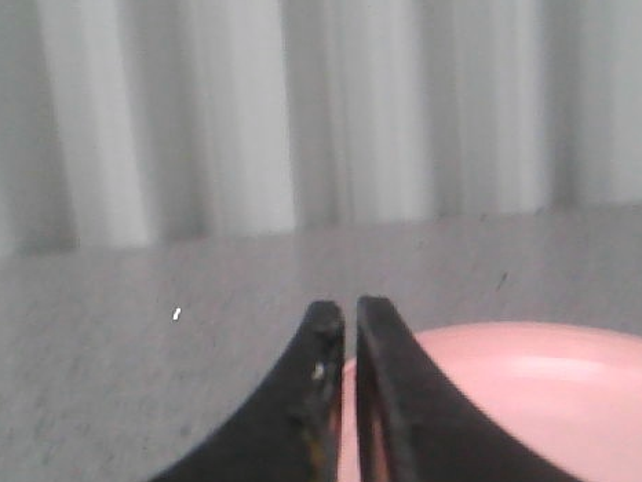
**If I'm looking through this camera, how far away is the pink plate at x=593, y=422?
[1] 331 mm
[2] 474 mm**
1

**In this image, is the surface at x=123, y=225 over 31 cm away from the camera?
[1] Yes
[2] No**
1

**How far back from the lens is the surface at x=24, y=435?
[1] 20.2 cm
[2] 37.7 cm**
2

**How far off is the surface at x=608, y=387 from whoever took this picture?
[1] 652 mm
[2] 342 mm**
2

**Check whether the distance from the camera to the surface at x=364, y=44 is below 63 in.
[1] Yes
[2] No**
1

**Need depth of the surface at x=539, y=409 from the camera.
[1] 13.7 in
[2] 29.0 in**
1

